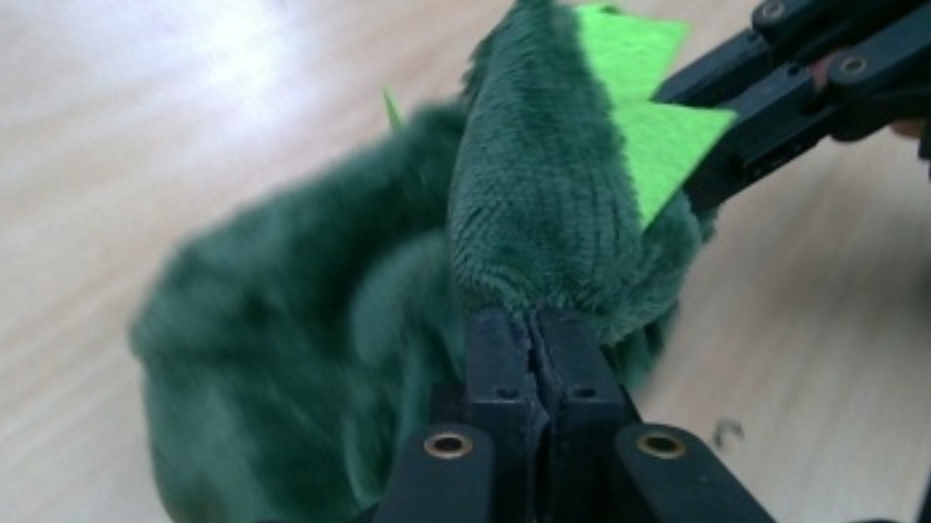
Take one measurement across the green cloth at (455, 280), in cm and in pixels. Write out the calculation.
Real size ~ 12.6 cm
Edges: (160, 495), (628, 155)
Size in the image = sqrt((628 - 160)**2 + (495 - 155)**2) = 578 px
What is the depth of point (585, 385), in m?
0.081
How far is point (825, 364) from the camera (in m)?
0.230
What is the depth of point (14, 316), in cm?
18.8
